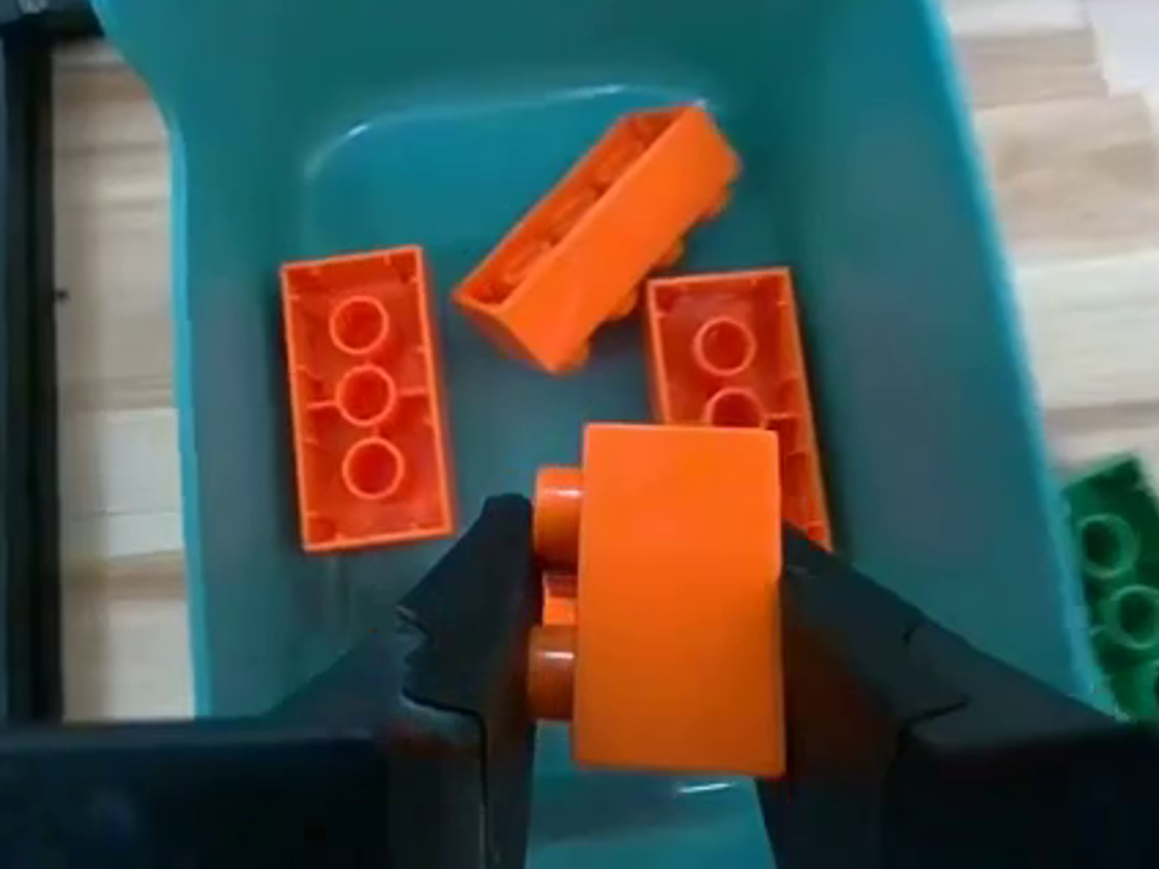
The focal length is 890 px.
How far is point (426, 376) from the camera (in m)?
0.196
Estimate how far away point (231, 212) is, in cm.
19.3
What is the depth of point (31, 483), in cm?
20.8
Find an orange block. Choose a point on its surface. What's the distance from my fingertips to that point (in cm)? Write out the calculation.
Where the fingertips would meet: at (635, 539), depth ≈ 11.0 cm
Orange block: at (669, 598), depth ≈ 8.3 cm
Ahead = object depth − fingertip depth = 8.3 − 11.0 = -2.7 cm
Right of the fingertips ≈ 0.1 cm
Down from the fingertips ≈ 0.1 cm
Straight-line distance = √(ahead² + right² + down²) = √((-2.7)² + 0.1² + 0.1²) = 2.7 cm
